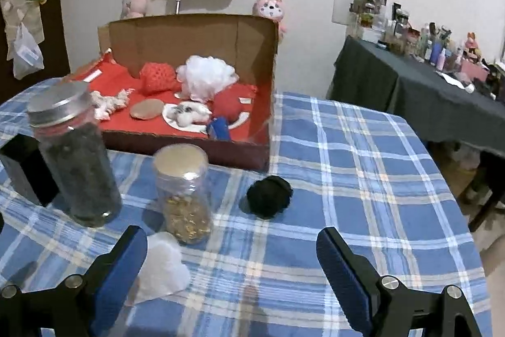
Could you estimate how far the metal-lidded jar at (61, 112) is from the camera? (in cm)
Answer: Looks like 14.3 cm.
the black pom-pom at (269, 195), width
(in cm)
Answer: It measures about 4.3 cm.
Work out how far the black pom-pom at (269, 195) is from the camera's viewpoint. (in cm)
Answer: The black pom-pom at (269, 195) sits about 22.0 cm away.
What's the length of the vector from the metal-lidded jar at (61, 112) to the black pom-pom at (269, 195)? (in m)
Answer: roughly 0.181 m
